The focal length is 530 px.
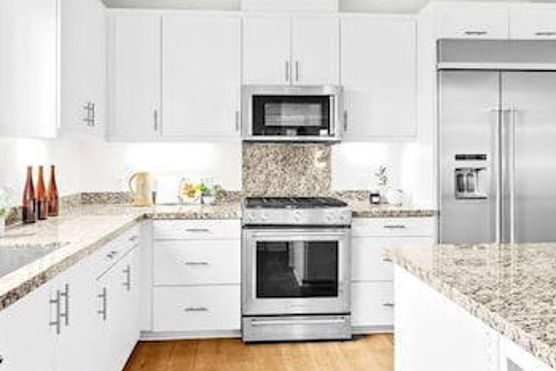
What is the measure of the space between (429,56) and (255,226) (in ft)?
5.44

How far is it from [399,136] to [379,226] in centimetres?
73

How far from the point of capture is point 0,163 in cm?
276

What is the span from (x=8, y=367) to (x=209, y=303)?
6.87 ft

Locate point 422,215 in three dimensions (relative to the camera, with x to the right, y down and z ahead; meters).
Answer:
(0.97, 0.20, 3.60)

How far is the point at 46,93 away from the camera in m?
2.72

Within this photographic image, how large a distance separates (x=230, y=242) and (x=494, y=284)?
2311 millimetres

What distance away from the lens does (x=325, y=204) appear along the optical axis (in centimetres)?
358

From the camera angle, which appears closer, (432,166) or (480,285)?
(480,285)

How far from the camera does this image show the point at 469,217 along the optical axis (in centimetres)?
360

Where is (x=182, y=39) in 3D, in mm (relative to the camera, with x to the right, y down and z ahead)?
(-673, -1030, 3702)

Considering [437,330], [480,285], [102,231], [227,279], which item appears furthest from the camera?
[227,279]

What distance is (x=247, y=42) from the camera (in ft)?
12.3

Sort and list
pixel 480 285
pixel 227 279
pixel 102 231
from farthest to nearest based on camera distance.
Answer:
pixel 227 279
pixel 102 231
pixel 480 285

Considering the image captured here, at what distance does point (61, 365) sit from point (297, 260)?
185 cm

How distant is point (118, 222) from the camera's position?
287 centimetres

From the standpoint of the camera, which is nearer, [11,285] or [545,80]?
[11,285]

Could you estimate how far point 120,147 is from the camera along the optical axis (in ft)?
13.2

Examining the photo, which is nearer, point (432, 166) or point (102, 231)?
point (102, 231)

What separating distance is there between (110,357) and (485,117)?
2736 mm

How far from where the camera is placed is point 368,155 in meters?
4.19

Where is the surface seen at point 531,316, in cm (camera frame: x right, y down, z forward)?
(49, 25, 105)

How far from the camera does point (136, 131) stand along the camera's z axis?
3.71 metres
